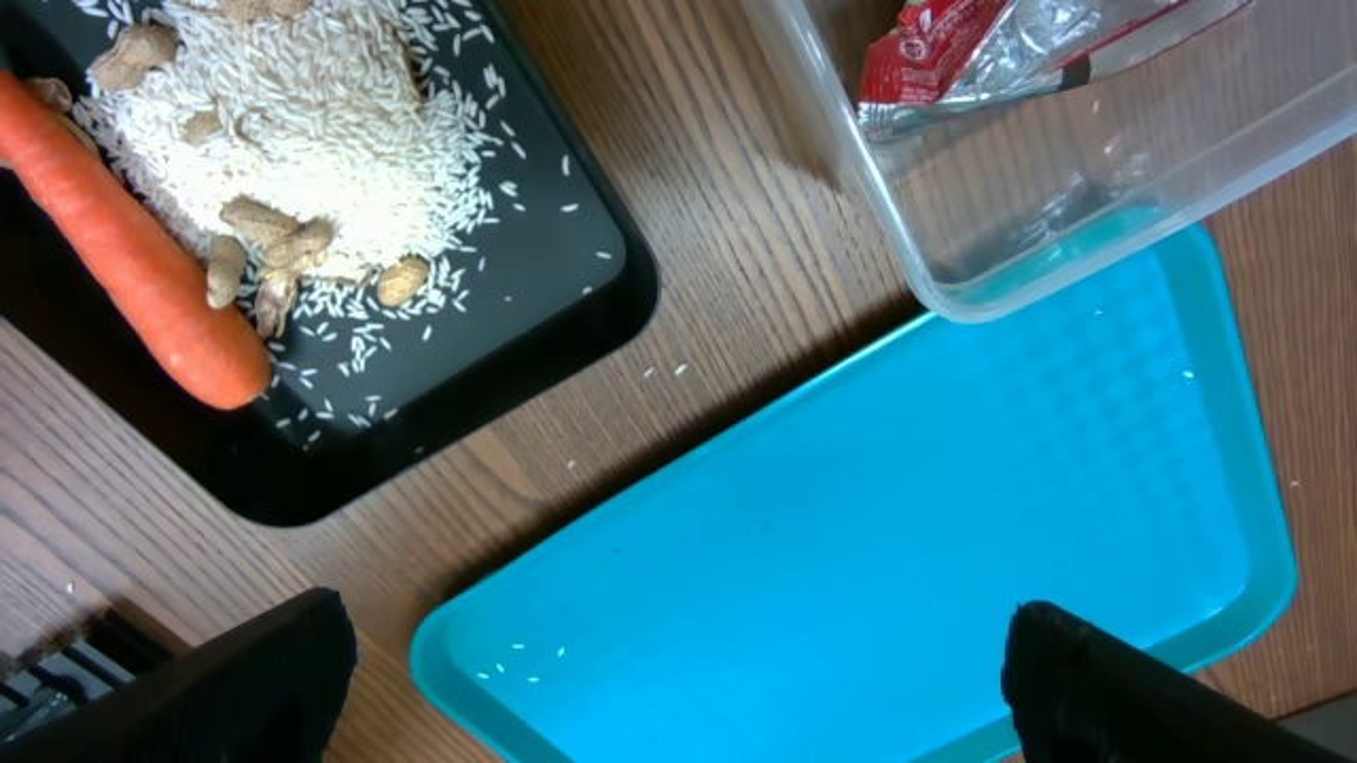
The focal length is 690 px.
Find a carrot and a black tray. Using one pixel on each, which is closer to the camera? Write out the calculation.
Carrot: pixel (204, 346), depth ≈ 24.0 cm
Black tray: pixel (512, 346), depth ≈ 28.2 cm
Depths: 24.0 < 28.2
Closer: carrot
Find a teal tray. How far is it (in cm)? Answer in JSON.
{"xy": [755, 617], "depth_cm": 36.5}
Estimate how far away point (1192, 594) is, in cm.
39.4
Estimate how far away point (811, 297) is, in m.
0.29
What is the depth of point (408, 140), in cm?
23.6
